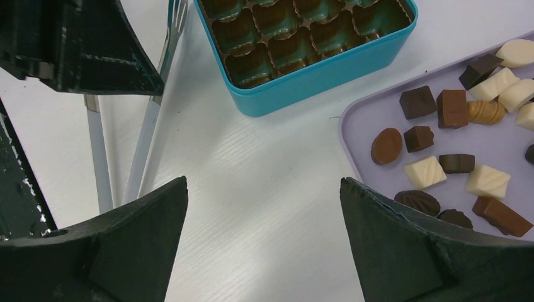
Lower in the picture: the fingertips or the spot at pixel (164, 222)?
In the picture, the spot at pixel (164, 222) appears lower than the fingertips.
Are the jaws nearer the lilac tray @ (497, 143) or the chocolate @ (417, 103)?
That would be the chocolate.
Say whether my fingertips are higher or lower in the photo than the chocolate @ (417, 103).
The fingertips are lower in the photo.
